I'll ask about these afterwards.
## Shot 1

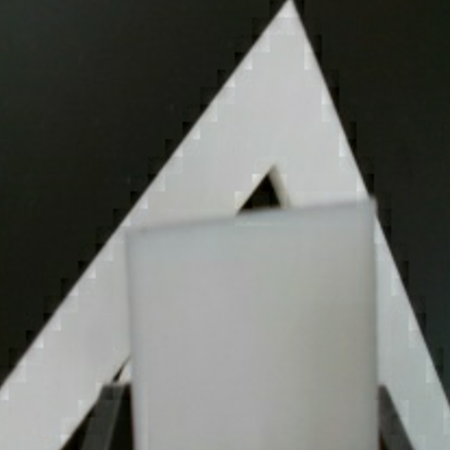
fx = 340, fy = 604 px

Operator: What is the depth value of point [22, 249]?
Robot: 13.5 centimetres
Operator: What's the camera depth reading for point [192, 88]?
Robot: 13.3 centimetres
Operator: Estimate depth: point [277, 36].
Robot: 10.6 centimetres
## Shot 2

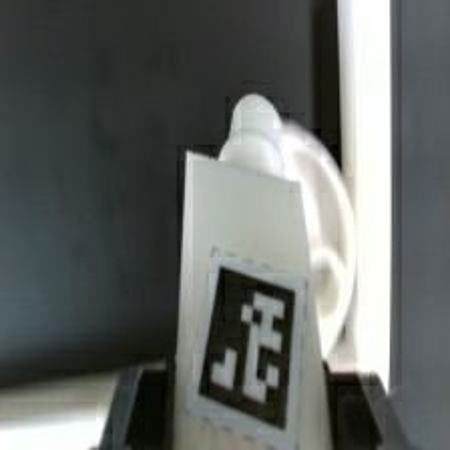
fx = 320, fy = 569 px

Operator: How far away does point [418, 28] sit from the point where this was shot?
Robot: 21.1 centimetres
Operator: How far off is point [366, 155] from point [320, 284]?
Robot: 6.0 centimetres
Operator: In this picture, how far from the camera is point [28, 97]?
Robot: 22.1 centimetres
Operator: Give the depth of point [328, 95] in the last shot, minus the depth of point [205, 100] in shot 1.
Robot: 8.4 centimetres
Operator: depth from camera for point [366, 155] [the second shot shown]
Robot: 19.5 centimetres
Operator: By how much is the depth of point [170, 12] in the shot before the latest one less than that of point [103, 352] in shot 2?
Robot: 11.9 centimetres
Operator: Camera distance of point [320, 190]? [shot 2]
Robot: 21.9 centimetres
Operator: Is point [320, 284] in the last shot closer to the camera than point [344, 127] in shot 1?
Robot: no
